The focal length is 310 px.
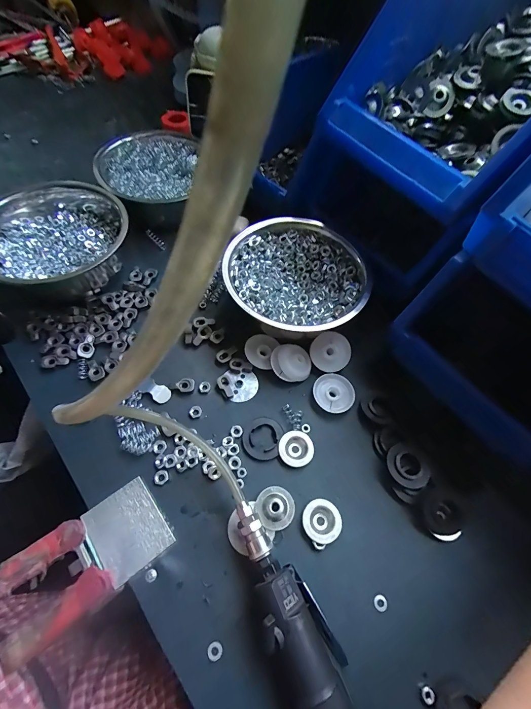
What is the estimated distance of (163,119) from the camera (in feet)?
1.851

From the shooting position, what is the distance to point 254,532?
276mm

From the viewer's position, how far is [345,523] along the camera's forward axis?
314 mm

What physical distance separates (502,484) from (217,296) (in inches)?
15.60

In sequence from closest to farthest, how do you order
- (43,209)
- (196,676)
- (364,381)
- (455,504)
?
(196,676), (455,504), (364,381), (43,209)

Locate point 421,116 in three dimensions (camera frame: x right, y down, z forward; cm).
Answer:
(18.4, -28.1, 36.5)

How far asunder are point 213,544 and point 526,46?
0.608 m

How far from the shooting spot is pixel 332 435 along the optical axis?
357 millimetres

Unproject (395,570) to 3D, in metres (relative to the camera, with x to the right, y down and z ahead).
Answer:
(0.128, 0.211, 0.302)

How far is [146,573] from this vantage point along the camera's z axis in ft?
0.936

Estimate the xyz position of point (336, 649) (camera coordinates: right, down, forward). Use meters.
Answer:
(0.061, 0.253, 0.264)

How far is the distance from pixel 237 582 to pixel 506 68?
0.602 metres

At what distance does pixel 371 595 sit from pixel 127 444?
11.11 inches

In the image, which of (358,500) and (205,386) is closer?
(358,500)

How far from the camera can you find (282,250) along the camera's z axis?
422 millimetres

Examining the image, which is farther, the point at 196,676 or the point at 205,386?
the point at 205,386

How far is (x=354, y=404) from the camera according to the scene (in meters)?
0.371

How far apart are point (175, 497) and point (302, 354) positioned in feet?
0.706

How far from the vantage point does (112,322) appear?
1.336ft

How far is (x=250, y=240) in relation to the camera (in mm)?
413

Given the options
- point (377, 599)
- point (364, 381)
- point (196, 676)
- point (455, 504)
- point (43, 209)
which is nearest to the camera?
point (196, 676)

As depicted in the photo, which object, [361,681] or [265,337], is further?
[265,337]

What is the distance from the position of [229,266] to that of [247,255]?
0.033 metres
